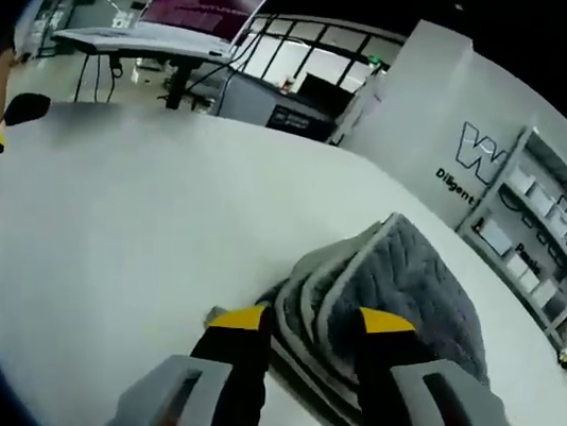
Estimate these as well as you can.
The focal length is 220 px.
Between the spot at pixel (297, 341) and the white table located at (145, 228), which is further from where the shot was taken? white table located at (145, 228)
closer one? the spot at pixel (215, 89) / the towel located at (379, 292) towel located at (379, 292)
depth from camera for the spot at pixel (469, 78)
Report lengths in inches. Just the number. 58.7
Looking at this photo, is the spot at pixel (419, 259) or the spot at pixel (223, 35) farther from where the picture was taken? spot at pixel (223, 35)
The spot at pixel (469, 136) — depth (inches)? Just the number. 66.6
